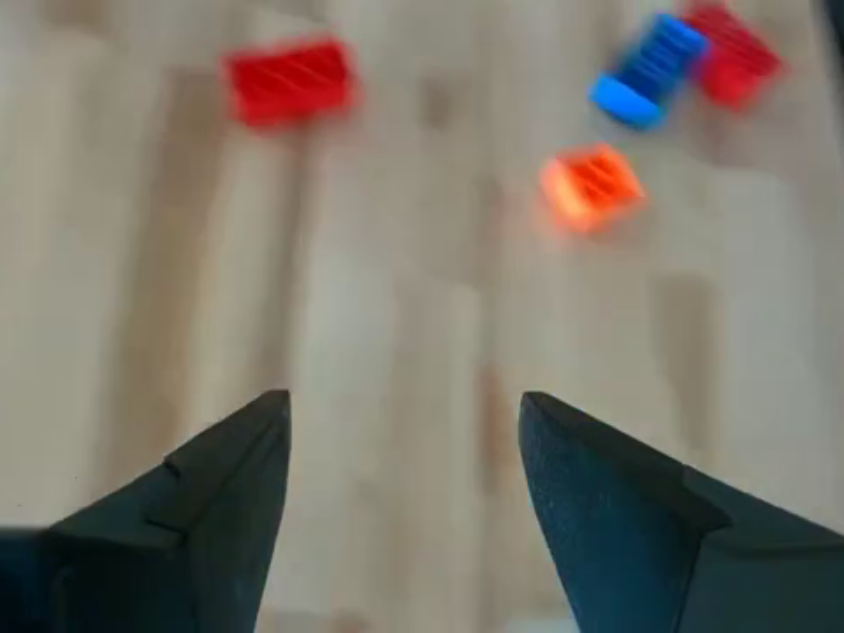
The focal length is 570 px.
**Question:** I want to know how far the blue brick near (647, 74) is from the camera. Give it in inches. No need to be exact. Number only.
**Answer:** 12

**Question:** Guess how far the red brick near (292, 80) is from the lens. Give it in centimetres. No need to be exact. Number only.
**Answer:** 30

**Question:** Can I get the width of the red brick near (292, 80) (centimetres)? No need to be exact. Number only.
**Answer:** 4

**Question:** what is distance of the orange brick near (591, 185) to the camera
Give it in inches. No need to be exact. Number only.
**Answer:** 11

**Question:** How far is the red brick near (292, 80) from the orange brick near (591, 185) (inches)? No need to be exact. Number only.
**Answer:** 6

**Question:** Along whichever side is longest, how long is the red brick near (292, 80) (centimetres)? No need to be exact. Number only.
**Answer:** 6

